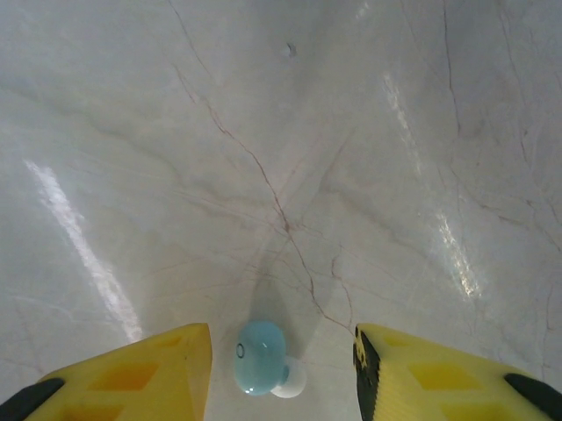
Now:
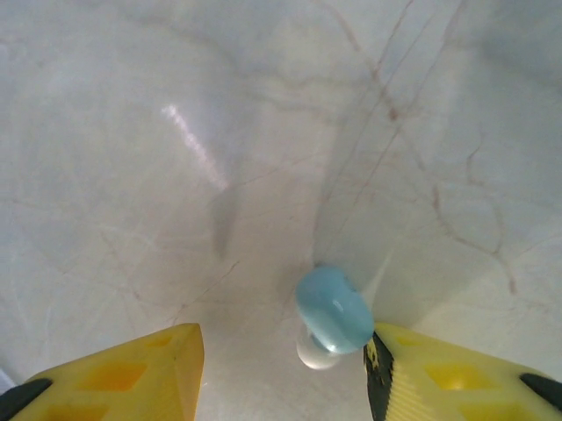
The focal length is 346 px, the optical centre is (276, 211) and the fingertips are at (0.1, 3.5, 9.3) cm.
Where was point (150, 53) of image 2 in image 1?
[109, 157]
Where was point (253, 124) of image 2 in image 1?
[186, 222]
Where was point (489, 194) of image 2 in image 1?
[344, 285]
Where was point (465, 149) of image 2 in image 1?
[331, 255]
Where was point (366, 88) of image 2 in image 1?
[271, 208]
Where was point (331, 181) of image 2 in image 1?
[241, 270]
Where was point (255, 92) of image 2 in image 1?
[192, 199]
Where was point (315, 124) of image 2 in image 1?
[233, 227]
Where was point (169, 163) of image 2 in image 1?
[107, 244]
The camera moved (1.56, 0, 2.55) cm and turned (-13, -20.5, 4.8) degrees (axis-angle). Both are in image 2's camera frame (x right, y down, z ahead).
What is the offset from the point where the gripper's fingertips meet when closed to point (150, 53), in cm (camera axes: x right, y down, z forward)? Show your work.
In image 1: (109, 157)
Lens distortion: small
With the camera's turn undone = (109, 157) rotated by (13, 20.5, -4.8) degrees = (233, 90)
Disparity in x = 233 - 150 = 83 px
Pixels from centre = 233 - 276 = -43 px
Depth = (focal length * move right - pixels from centre * move ahead) / disparity = (346 * 1.56 - (-43) * 2.55) / 83 = (539.76 - (-109.65)) / 83 = 649.41 / 83 = 7.8 cm
Right of the camera = (x - centre x) * depth / focal length = (150 - 276) * 7.8 / 346 = -2.8 cm
Down from the camera = (y - centre y) * depth / focal length = (53 - 211) * 7.8 / 346 = -3.6 cm
From the fingertips = (right, down, depth) - fingertips = (-2.8, -3.6, 7.8) - (0.1, 3.5, 9.3) = (-2.9, -7.1, -1.5) cm
Between the fingers? no
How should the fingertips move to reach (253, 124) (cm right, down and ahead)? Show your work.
In image 1: (186, 222)
Lens distortion: small
With the camera's turn undone = (186, 222) rotated by (13, 20.5, -4.8) degrees = (310, 145)
Disparity in x = 310 - 253 = 57 px
Pixels from centre = 310 - 276 = 34 px
Depth = (focal length * move right - pixels from centre * move ahead) / disparity = (346 * 1.56 - 34 * 2.55) / 57 = (539.76 - 86.7) / 57 = 453.06 / 57 = 7.9 cm
Right of the camera = (x - centre x) * depth / focal length = (253 - 276) * 7.9 / 346 = -0.5 cm
Down from the camera = (y - centre y) * depth / focal length = (124 - 211) * 7.9 / 346 = -2.0 cm
From the fingertips = (right, down, depth) - fingertips = (-0.5, -2.0, 7.9) - (0.1, 3.5, 9.3) = (-0.6, -5.5, -1.4) cm
Between the fingers? no
